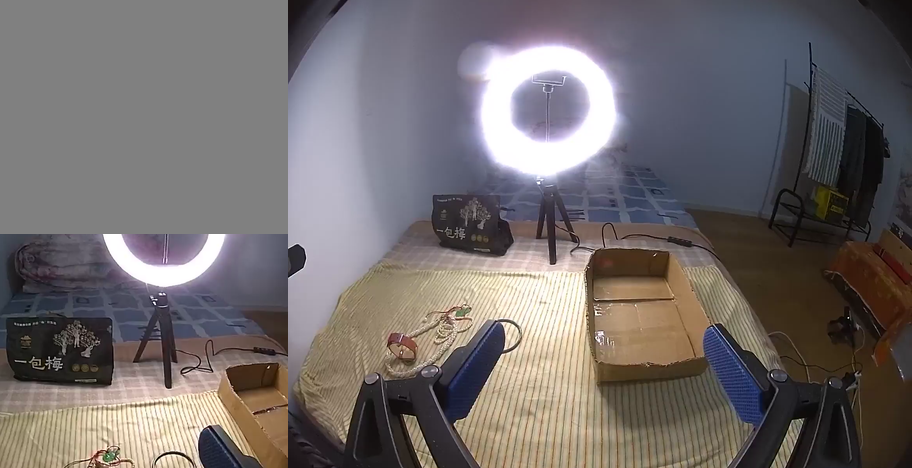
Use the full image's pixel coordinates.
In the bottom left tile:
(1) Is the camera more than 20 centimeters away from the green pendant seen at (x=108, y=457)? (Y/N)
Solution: Y
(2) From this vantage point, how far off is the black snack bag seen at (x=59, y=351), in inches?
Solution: 22.4 inches
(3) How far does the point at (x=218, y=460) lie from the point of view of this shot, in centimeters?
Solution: 9.8 centimeters
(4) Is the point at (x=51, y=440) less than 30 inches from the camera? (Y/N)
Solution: Y
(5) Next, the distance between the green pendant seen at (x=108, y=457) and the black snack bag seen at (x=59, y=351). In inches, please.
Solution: 10.3 inches
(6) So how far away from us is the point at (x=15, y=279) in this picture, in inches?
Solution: 49.4 inches
